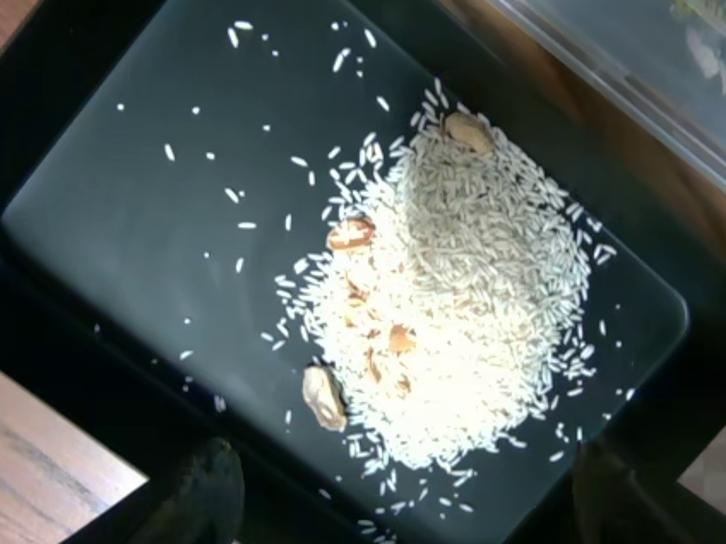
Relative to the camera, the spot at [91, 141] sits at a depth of 0.223 m.
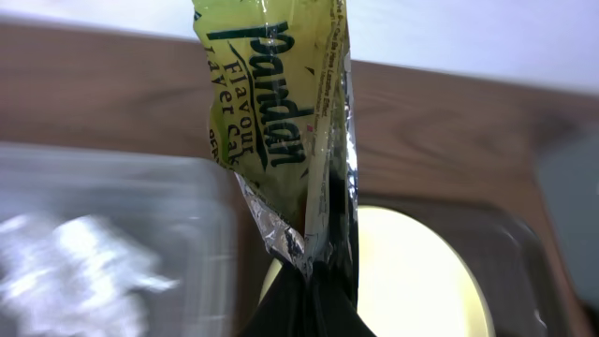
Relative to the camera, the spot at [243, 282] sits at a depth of 0.250 m.
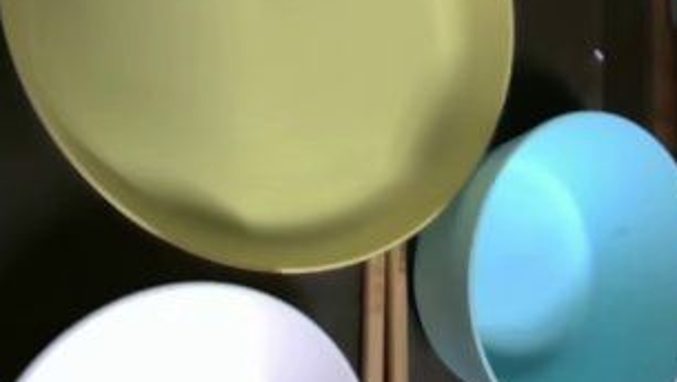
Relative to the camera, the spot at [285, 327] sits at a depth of 0.210 m.
